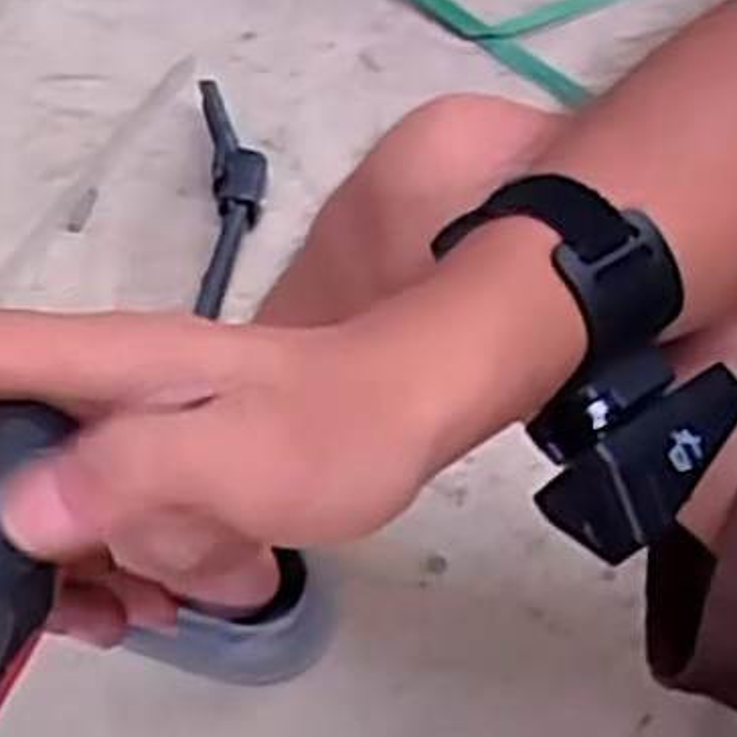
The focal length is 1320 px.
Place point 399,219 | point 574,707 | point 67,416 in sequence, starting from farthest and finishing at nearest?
point 574,707, point 399,219, point 67,416

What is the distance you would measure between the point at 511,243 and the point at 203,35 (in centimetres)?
80.1

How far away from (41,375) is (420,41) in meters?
0.89

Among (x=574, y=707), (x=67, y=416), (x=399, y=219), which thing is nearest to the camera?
(x=67, y=416)

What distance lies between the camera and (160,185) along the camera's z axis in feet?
3.30

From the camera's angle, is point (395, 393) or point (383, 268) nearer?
point (395, 393)

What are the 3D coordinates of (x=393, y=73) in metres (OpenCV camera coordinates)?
(0.022, -0.250, 1.105)

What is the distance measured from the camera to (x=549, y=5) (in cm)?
111.7

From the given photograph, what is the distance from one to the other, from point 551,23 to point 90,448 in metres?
0.93

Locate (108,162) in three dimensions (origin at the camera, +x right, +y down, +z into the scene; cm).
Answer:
(-20.5, -16.1, 102.9)

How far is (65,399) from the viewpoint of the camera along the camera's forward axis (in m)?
0.28

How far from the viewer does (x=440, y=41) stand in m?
1.12

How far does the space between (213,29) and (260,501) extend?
0.90 meters

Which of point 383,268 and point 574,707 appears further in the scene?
point 574,707

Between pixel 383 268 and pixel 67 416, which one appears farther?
pixel 383 268

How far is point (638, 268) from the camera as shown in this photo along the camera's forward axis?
358 mm

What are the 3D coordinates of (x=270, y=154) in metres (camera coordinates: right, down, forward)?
(-0.078, -0.169, 1.035)

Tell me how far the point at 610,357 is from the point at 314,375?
106 mm

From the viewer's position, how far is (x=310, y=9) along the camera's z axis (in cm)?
113.6

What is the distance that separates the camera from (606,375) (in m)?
0.37

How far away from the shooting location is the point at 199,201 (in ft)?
3.27

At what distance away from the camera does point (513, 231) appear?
1.177 ft

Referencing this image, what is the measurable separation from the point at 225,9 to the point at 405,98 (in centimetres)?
18.1
